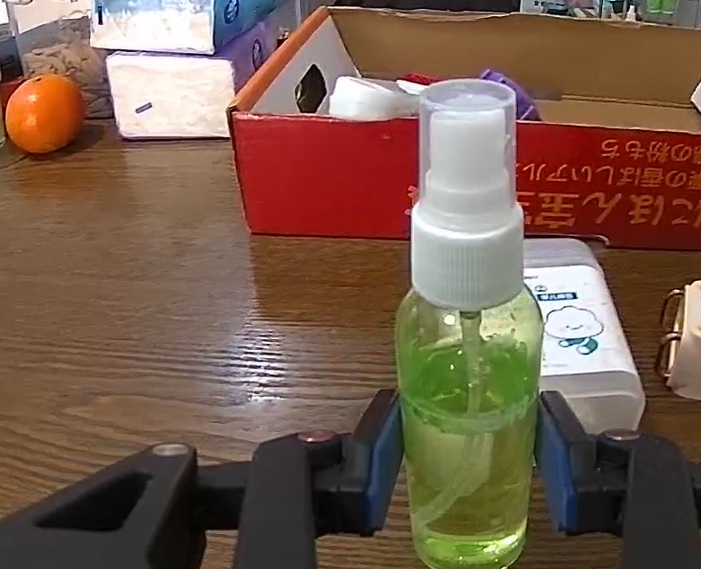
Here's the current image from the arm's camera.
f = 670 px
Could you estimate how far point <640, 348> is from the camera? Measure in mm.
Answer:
265 mm
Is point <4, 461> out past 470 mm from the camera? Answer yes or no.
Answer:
No
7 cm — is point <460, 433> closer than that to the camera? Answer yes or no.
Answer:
No
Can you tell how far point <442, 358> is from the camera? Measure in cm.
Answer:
12.4 cm
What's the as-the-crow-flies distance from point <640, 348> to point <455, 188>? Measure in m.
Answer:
0.190 m
